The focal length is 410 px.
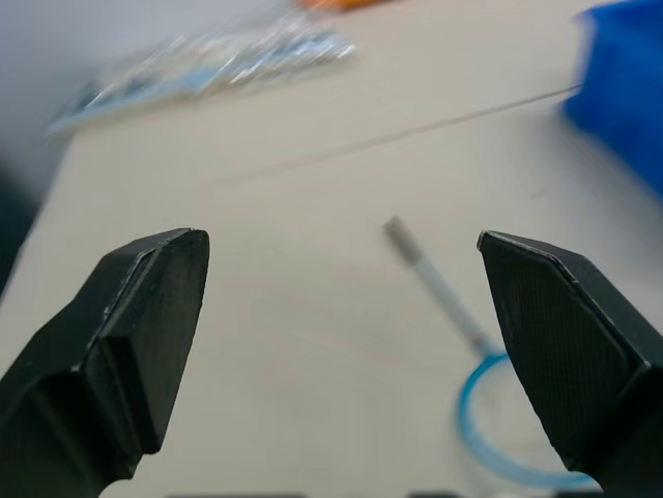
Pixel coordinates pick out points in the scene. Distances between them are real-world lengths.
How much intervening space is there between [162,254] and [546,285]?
69mm

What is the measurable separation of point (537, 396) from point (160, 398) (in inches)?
2.74

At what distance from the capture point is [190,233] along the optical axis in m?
0.09

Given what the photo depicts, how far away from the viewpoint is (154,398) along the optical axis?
0.07 m

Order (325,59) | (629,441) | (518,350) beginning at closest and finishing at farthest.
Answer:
(629,441) < (518,350) < (325,59)

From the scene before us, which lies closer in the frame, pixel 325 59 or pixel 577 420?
pixel 577 420

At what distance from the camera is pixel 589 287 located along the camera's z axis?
65 mm

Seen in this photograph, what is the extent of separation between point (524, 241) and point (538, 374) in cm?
2.6

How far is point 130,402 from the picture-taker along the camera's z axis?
0.203ft

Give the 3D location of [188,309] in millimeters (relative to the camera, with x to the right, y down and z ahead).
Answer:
(-29, 13, 82)

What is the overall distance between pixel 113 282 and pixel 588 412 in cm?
8.0

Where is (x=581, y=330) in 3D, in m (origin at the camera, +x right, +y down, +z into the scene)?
(0.041, 0.014, 0.064)

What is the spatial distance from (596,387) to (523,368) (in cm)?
2.0

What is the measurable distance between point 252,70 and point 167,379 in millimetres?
453

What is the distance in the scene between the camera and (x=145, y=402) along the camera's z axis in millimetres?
63

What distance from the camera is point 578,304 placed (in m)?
0.07

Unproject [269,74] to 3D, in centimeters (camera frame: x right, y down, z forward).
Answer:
(-6.8, -19.9, 46.3)

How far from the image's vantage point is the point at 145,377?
0.06 m

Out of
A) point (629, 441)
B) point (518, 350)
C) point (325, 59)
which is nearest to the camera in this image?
point (629, 441)

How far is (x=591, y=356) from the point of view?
0.206 feet

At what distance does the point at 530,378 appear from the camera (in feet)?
0.26

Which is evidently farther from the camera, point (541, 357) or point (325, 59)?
point (325, 59)
